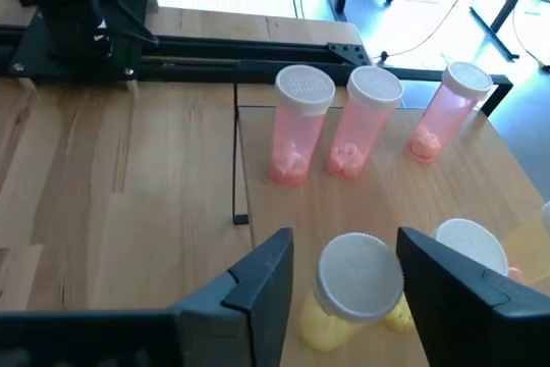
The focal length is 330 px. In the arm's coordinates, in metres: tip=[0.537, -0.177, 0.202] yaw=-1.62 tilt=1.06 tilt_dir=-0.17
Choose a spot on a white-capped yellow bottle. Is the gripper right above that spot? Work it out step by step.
White-capped yellow bottle: pixel (358, 280)
Spot straight below the gripper: (351, 240)
Gap right in the image ~ -0.002 m
Gap up in the image ~ -0.018 m
Image right, in the arm's axes = (cos(yaw), sin(yaw)) = (cos(-1.62), sin(-1.62)) = (-0.049, -0.999)
Image up, in the arm's axes = (-sin(yaw), cos(yaw)) = (0.999, -0.049)
Move = gap right * image right + gap up * image up = -0.002 * (-0.049, -0.999) + (-0.018) * (0.999, -0.049) = (-0.018, 0.003) m
New position = tip + move = (0.537, -0.177) + (-0.018, 0.003) = (0.519, -0.174) m
Length of the move = sqrt((-0.018)**2 + 0.003**2) = 0.018 m
Lined up (within 0.02 m)? 0.018 < 0.02, so yes
